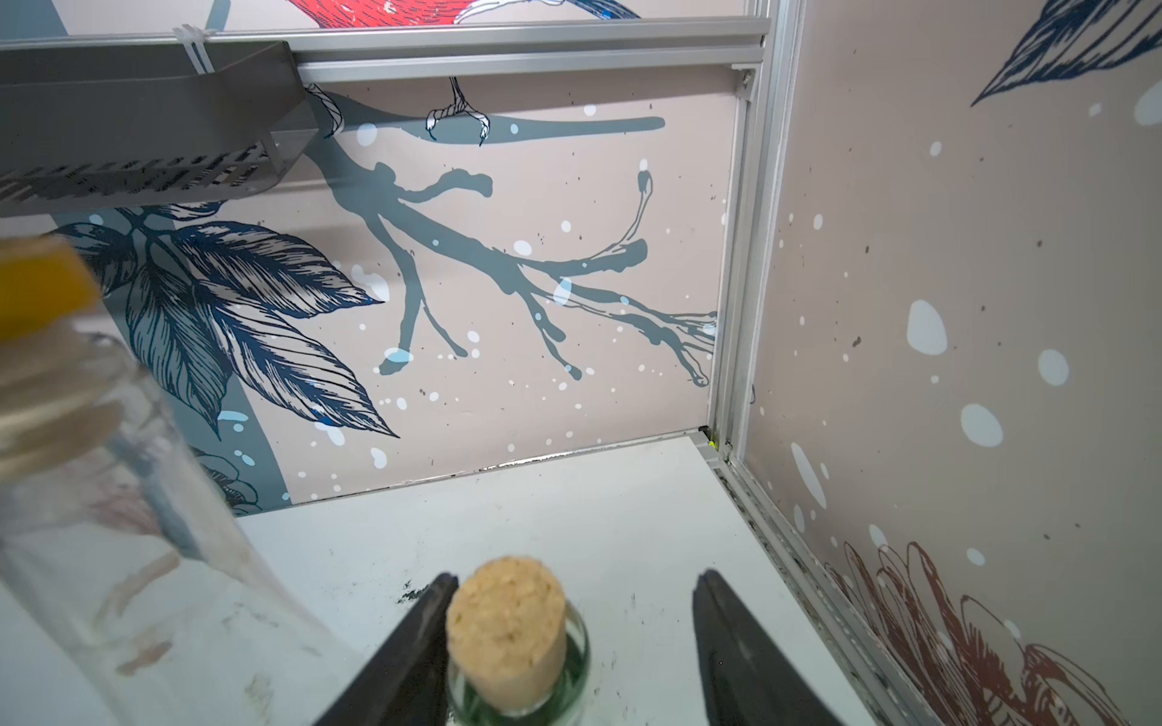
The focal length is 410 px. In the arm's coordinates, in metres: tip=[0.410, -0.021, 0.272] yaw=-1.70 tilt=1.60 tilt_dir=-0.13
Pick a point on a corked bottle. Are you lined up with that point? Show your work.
Corked bottle: pixel (513, 623)
Where the gripper would land if lowered vertically: below the picture
Offset right in the picture ≈ -0.012 m
Offset up in the picture ≈ -0.016 m (measured parallel to the ground, though from here the point appears above the landing spot)
Picture right, in the arm's axes = (cos(yaw), sin(yaw)) = (cos(-1.70), sin(-1.70)) = (-0.129, -0.992)
Picture up, in the arm's axes = (-sin(yaw), cos(yaw)) = (0.992, -0.129)
Move = offset right * picture right + offset up * picture up = -0.012 * (-0.129, -0.992) + (-0.016) * (0.992, -0.129) = (-0.014, 0.014) m
New position = tip + move = (0.410, -0.021) + (-0.014, 0.014) = (0.396, -0.007) m
Length of the move = sqrt((-0.014)^2 + 0.014^2) = 0.01980 m
Lined up (within 0.02 m)? 0.01980 < 0.02, so yes
